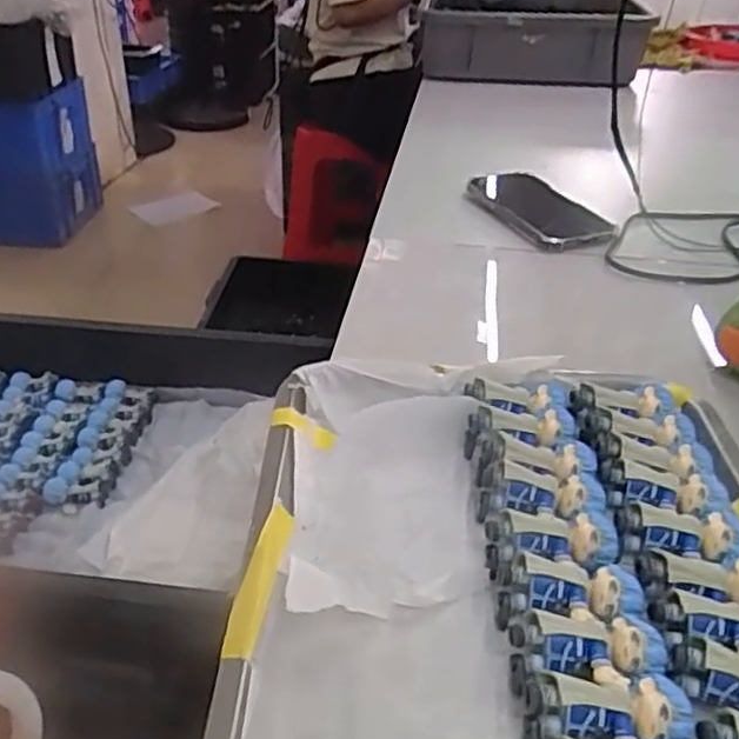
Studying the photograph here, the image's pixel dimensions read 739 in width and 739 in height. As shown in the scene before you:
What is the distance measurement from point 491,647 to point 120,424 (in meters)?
0.63

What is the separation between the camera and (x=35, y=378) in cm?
92.4

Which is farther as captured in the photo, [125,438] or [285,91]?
[285,91]

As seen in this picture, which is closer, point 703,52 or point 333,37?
point 703,52

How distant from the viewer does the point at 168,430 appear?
2.886 ft

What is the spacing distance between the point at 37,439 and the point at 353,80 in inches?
54.42

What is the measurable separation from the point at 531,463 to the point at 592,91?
0.97 metres

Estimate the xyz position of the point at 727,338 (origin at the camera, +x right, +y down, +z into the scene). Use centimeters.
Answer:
(23.2, -2.0, 50.6)

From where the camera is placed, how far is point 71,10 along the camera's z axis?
2.31 metres

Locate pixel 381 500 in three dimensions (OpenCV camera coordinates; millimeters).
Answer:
(6, 70, 403)

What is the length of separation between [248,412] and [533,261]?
1.104 feet

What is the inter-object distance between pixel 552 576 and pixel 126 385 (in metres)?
0.70

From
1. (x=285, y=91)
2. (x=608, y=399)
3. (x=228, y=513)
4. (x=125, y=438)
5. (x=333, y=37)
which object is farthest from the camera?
(x=285, y=91)

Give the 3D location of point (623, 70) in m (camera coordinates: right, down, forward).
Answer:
(0.376, -0.445, 1.165)

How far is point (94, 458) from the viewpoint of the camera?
2.689ft

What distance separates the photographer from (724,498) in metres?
0.39

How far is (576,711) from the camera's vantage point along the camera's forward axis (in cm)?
28.3

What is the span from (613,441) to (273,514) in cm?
18.8

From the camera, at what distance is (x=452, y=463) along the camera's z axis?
43.5 centimetres

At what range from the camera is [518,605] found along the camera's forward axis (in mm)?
344

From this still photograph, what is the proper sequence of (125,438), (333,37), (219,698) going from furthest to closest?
1. (333,37)
2. (125,438)
3. (219,698)

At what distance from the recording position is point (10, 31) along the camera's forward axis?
2180mm

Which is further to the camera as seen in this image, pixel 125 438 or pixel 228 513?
pixel 125 438
